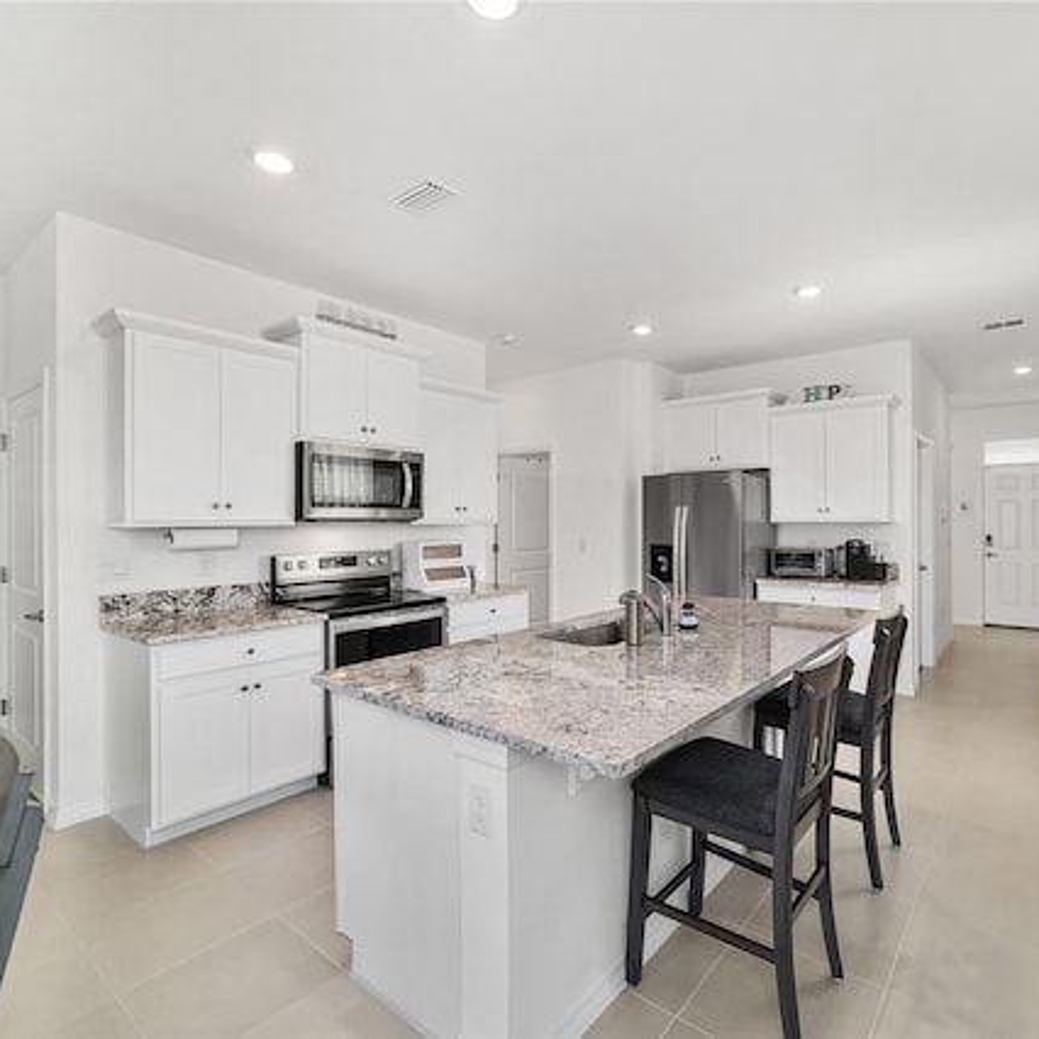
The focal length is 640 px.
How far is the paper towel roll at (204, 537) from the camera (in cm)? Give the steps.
Edge pixels: (168, 539), (240, 538)
Real span ≈ 36.7 cm
Span in the image = √((240 - 168)² + (539 - 538)²) = 72 px
Distance = focal length · real span / span in the image = 640 · 36.7 / 72 = 326.2 cm
